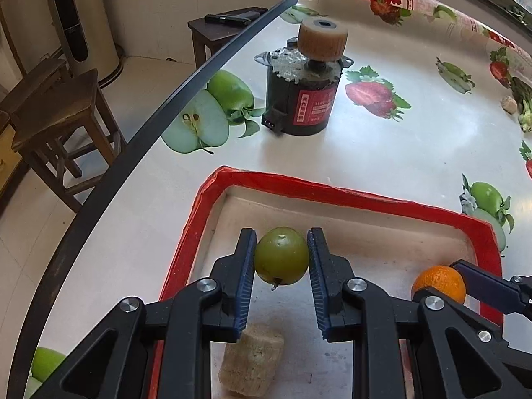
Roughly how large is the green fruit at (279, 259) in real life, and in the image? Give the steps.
Physical size ≈ 2.6 cm
Edges: (261, 278), (302, 237)
Size in pixels = √((302 − 261)² + (278 − 237)²) = 58 px
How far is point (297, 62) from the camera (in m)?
0.183
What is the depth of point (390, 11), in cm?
36.3
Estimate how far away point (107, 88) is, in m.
1.403
